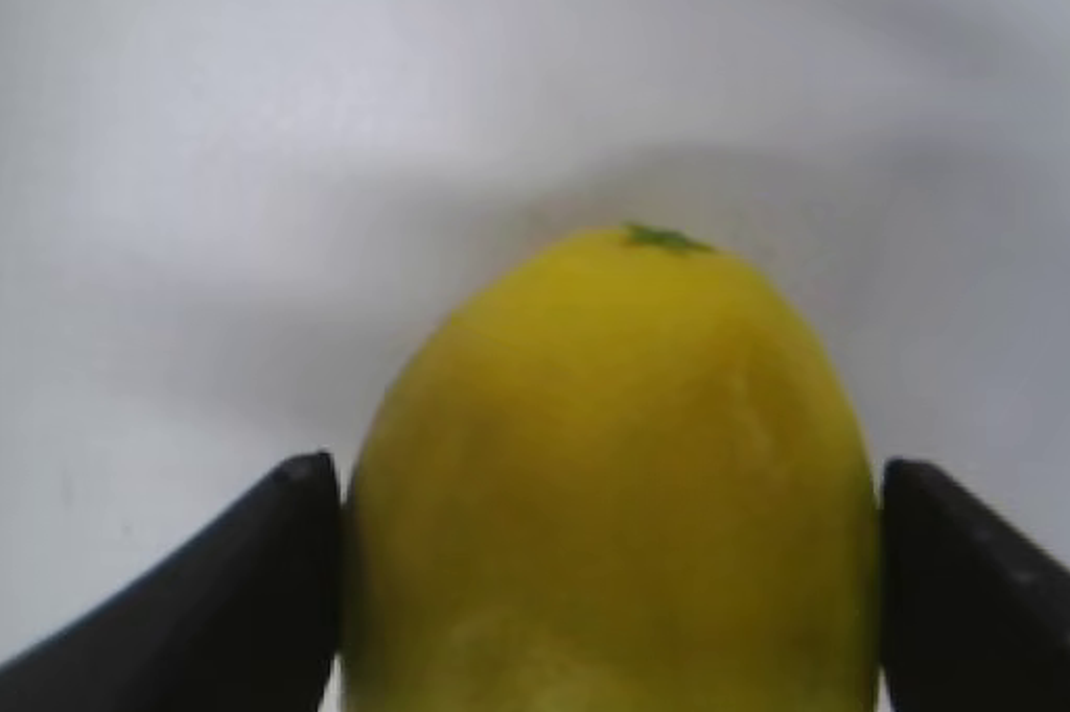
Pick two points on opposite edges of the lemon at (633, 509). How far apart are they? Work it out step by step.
Actual size ≈ 5.6 cm
Edges: (347, 509), (874, 509)
Apparent size = 874 − 347 = 527 px
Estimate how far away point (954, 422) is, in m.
0.146
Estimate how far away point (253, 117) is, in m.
0.136
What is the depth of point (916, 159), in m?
0.139
